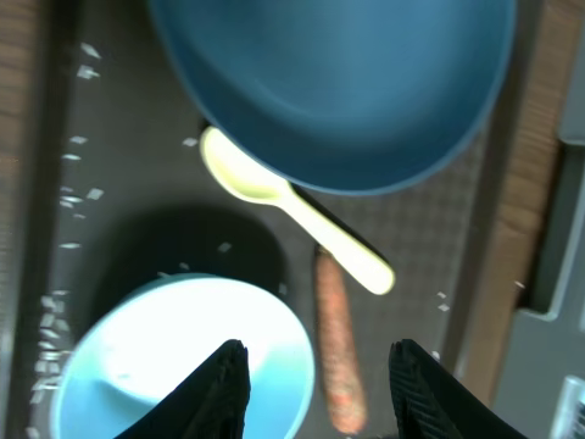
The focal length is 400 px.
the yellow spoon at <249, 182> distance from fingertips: 0.141 meters
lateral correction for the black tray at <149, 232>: left
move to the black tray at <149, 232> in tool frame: 0.088 meters left, 0.026 meters down, 0.115 meters forward
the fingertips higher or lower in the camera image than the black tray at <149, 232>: lower
